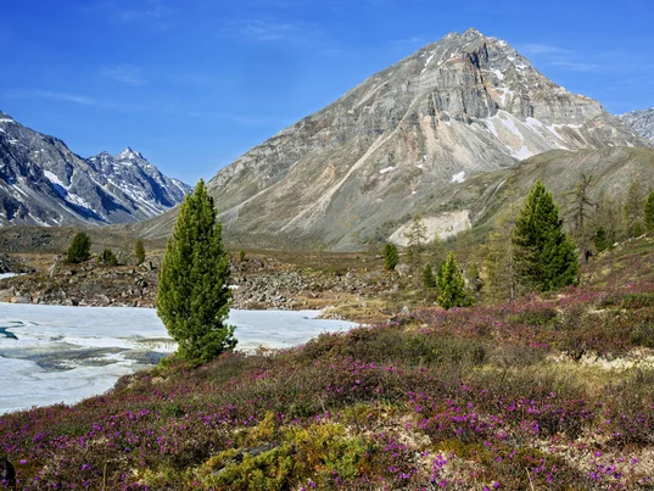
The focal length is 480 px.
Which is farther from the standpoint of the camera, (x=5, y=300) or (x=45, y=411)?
(x=5, y=300)

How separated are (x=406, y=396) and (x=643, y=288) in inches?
595

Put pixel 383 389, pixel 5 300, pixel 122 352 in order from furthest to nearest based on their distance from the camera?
pixel 5 300 > pixel 122 352 > pixel 383 389

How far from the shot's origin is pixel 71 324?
35.6 m

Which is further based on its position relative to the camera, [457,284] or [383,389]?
[457,284]

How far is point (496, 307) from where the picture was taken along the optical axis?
19039mm

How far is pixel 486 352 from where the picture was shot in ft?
39.0

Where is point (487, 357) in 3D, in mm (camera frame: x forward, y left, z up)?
(11638, -3962, -2764)

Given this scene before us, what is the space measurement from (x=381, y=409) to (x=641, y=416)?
343 cm

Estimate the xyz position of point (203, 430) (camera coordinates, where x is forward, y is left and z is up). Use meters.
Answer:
(7.04, 1.80, -2.72)

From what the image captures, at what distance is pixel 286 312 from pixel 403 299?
13696mm

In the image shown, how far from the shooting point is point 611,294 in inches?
642

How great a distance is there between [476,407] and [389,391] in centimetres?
156

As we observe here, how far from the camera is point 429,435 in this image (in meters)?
6.17

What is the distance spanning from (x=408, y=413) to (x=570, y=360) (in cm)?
639

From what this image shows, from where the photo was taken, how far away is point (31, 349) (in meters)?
25.7

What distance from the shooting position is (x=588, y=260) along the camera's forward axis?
53.4 metres

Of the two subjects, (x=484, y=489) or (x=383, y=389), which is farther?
(x=383, y=389)

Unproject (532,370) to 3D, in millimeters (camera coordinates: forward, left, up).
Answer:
(9507, -4154, -2534)

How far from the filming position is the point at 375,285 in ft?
212

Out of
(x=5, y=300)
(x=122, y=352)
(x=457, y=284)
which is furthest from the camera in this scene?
(x=5, y=300)

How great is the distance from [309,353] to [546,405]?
27.0 feet

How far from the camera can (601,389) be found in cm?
784
